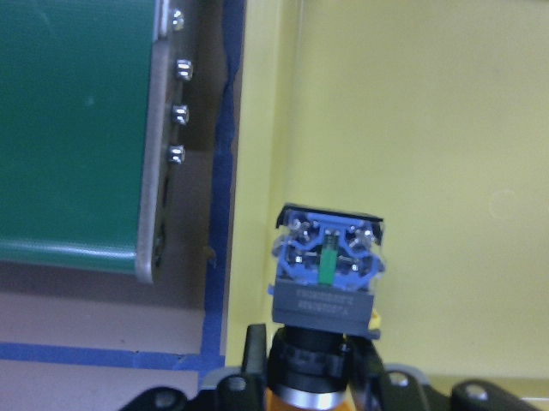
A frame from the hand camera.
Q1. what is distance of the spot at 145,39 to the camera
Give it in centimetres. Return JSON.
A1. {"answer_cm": 12.4}

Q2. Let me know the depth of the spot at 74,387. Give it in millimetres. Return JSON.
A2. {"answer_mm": 213}

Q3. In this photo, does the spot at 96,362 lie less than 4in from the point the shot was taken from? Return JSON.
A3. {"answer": false}

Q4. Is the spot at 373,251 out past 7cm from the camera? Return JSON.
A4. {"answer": true}

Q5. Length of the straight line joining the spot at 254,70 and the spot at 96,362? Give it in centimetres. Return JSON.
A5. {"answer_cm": 17.0}

